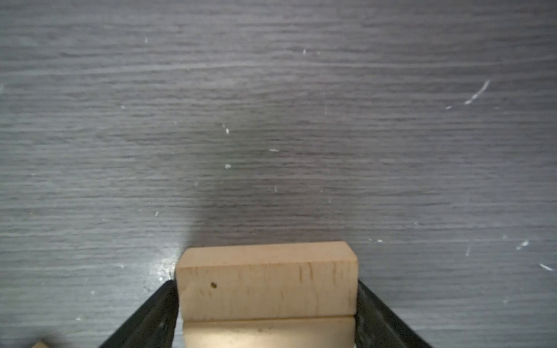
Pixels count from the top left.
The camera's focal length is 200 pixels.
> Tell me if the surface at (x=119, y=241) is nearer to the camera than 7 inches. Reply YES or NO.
YES
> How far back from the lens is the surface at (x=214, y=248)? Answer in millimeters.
91 millimeters
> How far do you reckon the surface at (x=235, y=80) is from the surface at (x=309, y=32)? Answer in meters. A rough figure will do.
0.03 meters
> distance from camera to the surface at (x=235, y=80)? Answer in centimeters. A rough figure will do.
8 centimeters
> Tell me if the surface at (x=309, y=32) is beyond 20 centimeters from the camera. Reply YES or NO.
NO
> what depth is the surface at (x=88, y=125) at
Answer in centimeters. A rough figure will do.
8 centimeters
